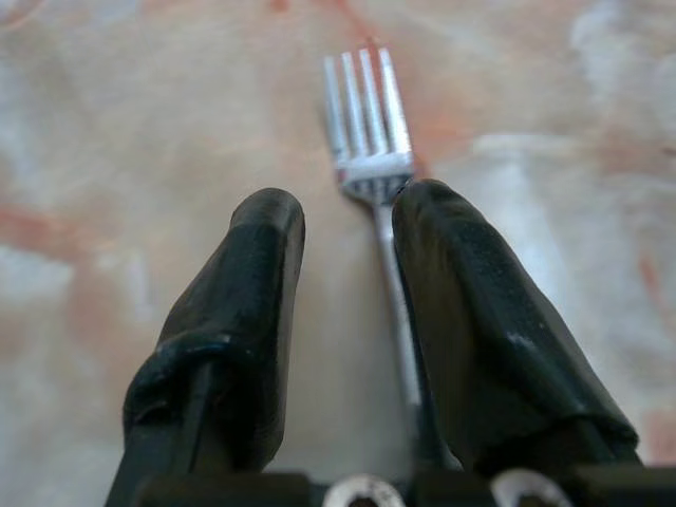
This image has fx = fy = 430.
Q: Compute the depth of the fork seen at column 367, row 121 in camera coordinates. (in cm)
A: 14.1 centimetres
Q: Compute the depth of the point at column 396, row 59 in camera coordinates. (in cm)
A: 15.6 centimetres
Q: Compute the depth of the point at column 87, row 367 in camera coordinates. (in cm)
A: 11.1 centimetres
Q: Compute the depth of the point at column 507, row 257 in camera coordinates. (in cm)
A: 7.2 centimetres
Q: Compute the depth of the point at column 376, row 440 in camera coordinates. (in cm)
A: 9.2 centimetres
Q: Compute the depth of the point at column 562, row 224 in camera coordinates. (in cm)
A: 12.0 centimetres
